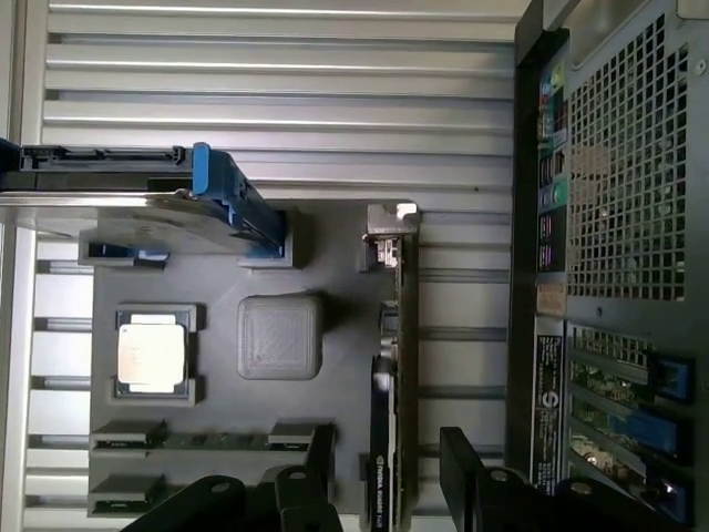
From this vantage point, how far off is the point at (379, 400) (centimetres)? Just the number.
21.4

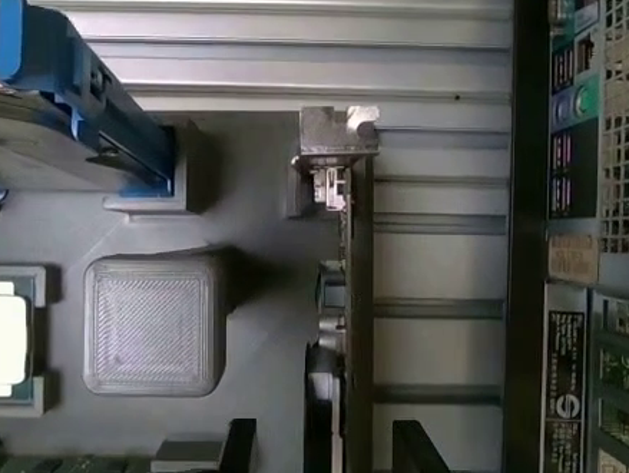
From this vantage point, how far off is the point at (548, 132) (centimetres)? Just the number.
24.8

